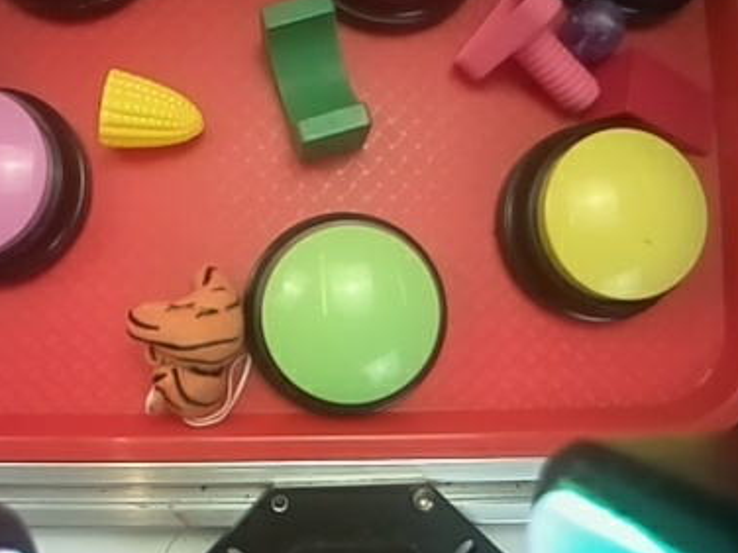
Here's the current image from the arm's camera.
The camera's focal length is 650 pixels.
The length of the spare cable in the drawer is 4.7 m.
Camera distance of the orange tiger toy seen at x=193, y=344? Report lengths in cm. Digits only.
23.8
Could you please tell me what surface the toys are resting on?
They are resting on a red tray with a textured bottom.
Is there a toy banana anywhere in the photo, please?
No, there is no toy banana in view.
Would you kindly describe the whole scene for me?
Several round, domed buttons with black bases sit among small toys, seen from above. The toys include a piece of yellow corn, a green block with a curved cutout, a pink screw and an orange plush with black stripes. Part of a metal rail and some dark equipment can be seen along the bottom edge.
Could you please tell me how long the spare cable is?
The spare cable is 4.7 m long.
